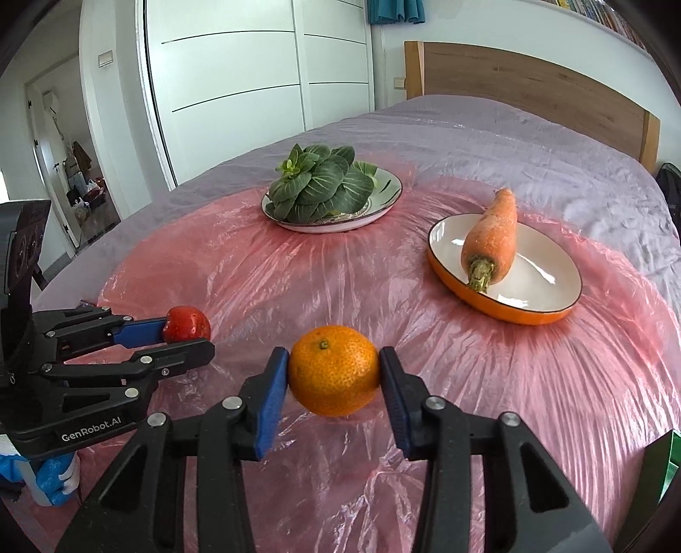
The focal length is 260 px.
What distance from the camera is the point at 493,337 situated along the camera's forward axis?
0.534ft

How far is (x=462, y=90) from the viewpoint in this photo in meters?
1.00

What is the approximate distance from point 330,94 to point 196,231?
4.293 feet

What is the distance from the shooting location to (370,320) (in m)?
0.19

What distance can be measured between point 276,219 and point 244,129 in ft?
2.88

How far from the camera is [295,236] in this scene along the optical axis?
0.923 ft

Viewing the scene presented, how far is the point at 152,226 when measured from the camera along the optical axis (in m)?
0.35

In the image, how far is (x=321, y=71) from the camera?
1.02 m

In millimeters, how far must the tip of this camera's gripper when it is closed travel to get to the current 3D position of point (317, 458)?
58

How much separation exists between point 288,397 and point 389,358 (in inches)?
3.18

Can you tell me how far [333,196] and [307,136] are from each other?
52.4cm

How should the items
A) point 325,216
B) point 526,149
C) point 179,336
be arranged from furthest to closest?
point 526,149, point 325,216, point 179,336

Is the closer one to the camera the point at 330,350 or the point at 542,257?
the point at 330,350

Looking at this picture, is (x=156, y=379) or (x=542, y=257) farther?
(x=542, y=257)

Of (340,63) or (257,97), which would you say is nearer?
(257,97)

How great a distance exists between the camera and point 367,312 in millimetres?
195

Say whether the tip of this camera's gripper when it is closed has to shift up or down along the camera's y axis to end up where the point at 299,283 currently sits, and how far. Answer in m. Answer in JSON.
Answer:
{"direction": "up", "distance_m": 0.038}

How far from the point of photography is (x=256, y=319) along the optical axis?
0.20 meters

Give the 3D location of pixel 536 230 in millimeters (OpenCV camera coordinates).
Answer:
(246, -67, 240)

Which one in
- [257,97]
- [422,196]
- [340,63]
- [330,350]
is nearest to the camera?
[330,350]

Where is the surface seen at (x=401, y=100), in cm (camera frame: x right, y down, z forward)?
(44.2, -119.3, 133.7)

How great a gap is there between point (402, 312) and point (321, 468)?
0.12 m

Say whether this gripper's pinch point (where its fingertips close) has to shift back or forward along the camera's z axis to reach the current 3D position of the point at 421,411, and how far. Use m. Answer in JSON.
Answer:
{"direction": "back", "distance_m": 0.057}

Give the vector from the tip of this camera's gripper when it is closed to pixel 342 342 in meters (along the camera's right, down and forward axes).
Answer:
(0.003, -0.013, -0.021)

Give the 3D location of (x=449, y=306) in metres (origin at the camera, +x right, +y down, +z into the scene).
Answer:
(0.093, 0.016, 0.193)

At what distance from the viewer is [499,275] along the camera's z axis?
183 mm

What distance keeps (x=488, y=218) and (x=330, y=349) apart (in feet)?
0.66
